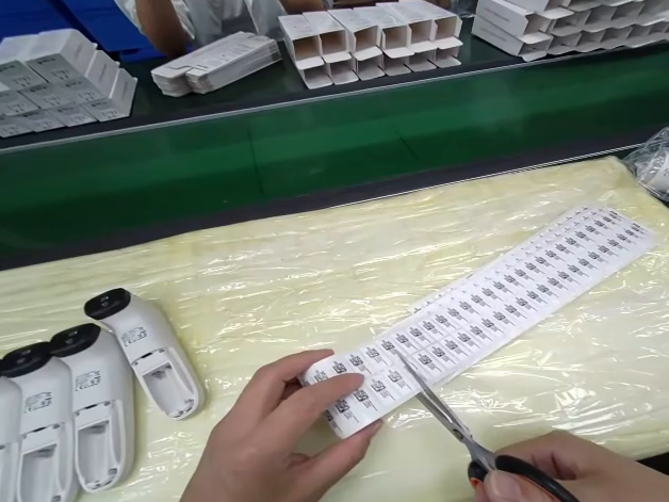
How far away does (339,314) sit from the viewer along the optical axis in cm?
30.2

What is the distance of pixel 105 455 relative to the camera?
0.263 m

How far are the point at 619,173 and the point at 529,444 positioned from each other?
392mm

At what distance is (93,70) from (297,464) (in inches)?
30.38

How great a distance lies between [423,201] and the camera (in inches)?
14.53

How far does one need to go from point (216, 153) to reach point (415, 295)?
40.0 centimetres

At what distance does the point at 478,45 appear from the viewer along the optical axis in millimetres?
683

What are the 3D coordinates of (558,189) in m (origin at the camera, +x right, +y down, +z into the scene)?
(0.253, -0.094, 0.340)

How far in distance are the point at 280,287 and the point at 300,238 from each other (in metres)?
0.072

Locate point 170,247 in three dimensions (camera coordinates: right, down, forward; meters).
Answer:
(-0.167, -0.004, 0.391)

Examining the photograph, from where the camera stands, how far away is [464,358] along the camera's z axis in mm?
231

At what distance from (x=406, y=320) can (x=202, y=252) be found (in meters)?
0.231

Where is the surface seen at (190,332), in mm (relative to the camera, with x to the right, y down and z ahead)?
(-125, 97, 323)

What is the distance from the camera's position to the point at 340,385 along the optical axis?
0.197 metres

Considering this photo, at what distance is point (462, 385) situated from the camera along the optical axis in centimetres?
23.7

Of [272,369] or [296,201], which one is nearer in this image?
[272,369]

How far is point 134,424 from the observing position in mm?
276

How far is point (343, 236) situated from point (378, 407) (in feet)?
0.713

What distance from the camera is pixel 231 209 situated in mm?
440
